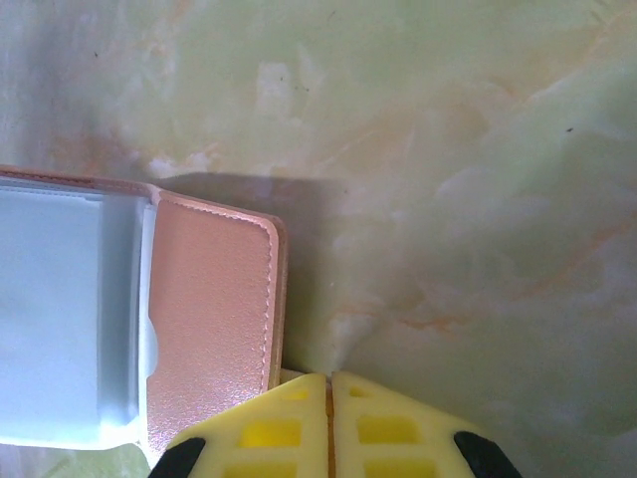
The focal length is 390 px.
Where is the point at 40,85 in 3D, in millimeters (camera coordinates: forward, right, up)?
(209, -153, 84)

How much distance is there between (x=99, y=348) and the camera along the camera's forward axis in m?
0.123

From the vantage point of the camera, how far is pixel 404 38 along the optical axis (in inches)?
3.21

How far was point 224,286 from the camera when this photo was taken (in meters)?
0.103

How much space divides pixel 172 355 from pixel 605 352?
0.359 feet

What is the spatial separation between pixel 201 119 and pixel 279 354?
7.8 cm

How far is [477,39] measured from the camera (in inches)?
2.87

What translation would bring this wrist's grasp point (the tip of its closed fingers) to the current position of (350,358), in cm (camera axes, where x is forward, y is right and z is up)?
(0.1, 0.5, 0.8)

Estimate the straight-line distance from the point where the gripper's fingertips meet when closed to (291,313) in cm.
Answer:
2.3

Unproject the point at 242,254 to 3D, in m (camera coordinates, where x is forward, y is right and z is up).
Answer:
(0.099, -0.020, -0.004)

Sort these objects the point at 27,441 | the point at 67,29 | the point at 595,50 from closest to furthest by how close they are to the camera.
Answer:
the point at 595,50, the point at 27,441, the point at 67,29

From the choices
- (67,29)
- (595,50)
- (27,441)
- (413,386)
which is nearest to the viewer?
(595,50)

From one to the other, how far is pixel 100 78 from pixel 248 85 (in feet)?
0.315

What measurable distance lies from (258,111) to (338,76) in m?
0.028

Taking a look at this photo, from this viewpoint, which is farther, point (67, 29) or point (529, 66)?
point (67, 29)

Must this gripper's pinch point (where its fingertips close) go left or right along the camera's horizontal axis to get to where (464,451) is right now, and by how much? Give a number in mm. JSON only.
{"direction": "right", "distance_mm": 20}

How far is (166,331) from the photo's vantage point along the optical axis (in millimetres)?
120

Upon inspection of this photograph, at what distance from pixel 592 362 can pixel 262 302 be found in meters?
0.068

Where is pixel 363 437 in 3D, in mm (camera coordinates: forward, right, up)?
(71, 8, -37)

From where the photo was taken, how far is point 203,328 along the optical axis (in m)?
0.110

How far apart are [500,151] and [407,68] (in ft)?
0.088

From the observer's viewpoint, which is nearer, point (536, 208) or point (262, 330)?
point (536, 208)

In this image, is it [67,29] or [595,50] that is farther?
[67,29]

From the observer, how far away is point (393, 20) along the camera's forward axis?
0.272 feet

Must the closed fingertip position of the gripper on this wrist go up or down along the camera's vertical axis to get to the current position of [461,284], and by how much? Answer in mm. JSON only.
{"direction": "up", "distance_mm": 28}

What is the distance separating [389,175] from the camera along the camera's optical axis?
0.085 metres

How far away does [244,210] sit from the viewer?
0.332 feet
